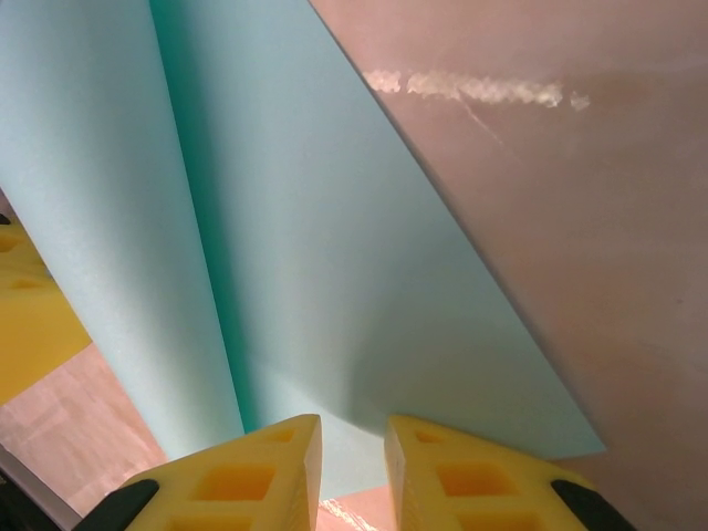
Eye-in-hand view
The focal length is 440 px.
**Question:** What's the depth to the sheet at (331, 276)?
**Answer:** About 84 millimetres

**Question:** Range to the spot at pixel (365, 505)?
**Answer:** About 106 millimetres

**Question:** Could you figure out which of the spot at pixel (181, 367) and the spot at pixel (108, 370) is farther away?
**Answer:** The spot at pixel (108, 370)

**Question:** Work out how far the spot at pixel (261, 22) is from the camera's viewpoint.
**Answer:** About 70 millimetres

